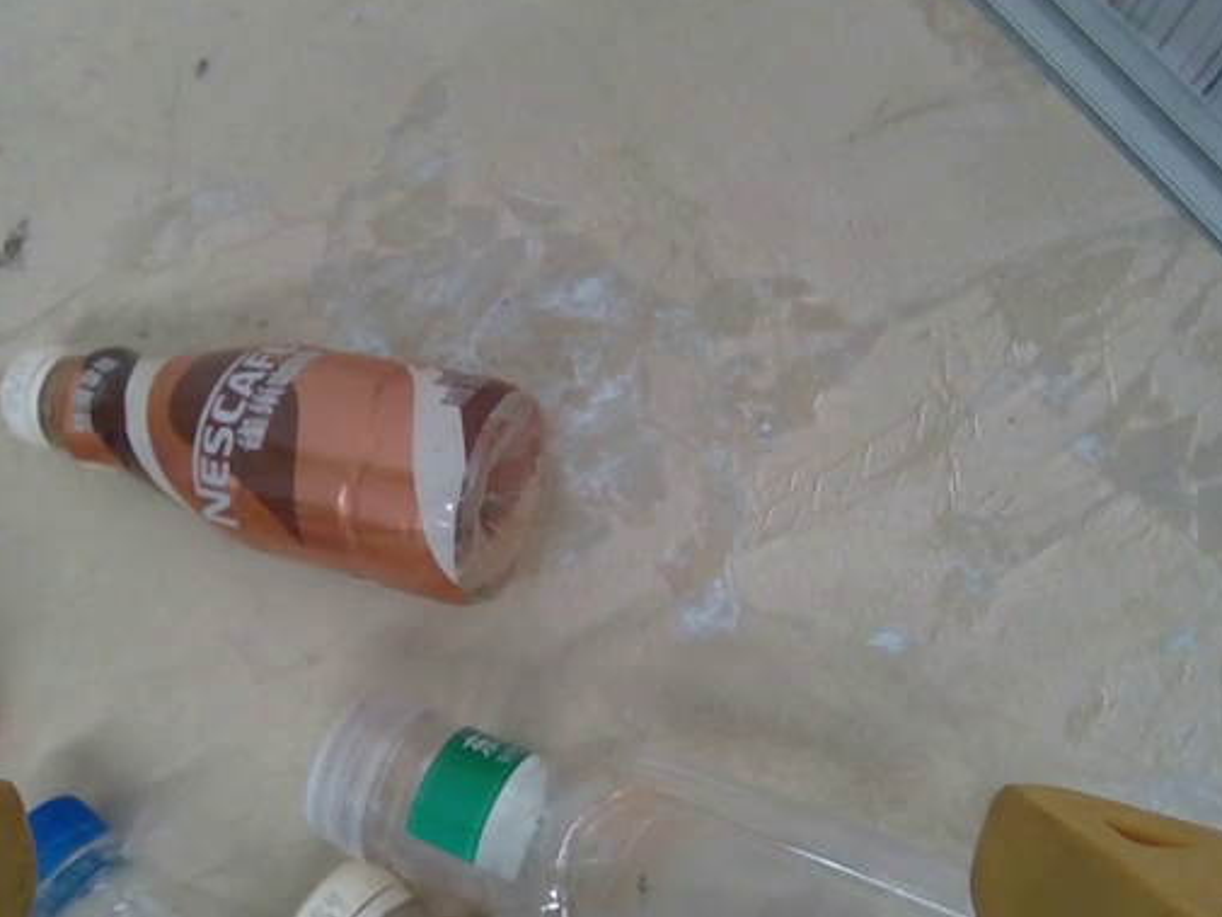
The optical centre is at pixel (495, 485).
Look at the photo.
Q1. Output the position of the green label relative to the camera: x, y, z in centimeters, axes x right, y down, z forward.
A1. (-0.4, 6.5, 22.4)

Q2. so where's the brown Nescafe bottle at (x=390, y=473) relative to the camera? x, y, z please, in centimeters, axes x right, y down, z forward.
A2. (-2.4, -0.3, 22.2)

